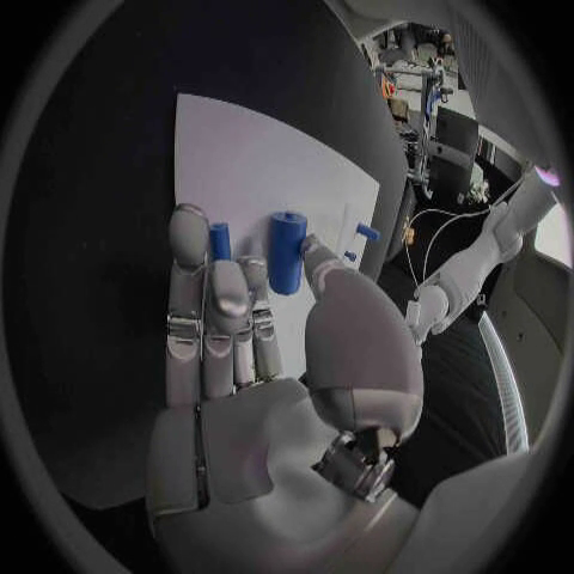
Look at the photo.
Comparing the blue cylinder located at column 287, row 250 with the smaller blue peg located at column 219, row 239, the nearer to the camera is the smaller blue peg.
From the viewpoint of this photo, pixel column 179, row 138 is 7.2 cm away.
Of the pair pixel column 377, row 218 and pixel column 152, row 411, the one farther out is pixel column 377, row 218.
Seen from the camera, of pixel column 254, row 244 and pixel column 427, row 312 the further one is pixel column 427, row 312.
